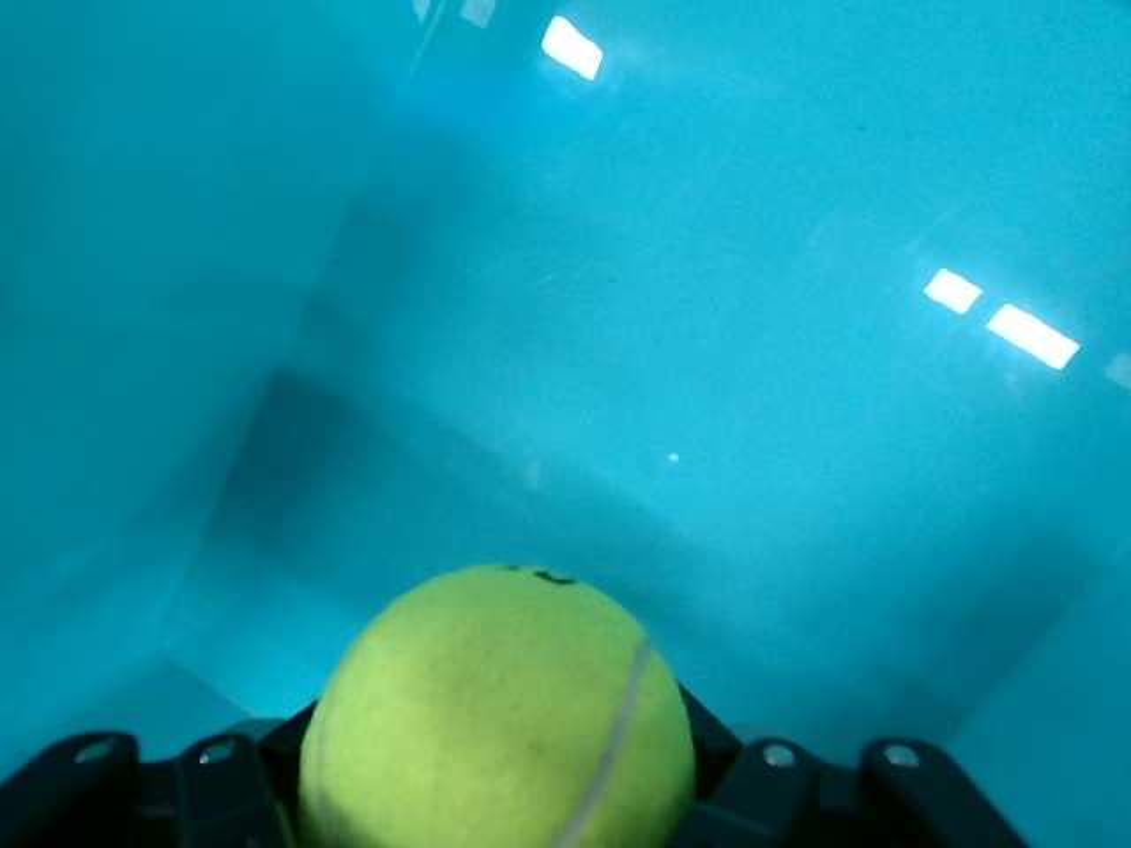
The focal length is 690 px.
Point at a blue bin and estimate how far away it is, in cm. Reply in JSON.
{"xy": [713, 310], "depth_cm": 17.5}
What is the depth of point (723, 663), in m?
0.195
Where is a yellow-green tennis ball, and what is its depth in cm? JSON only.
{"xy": [504, 711], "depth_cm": 9.8}
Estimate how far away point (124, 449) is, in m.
0.161
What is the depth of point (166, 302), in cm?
14.8
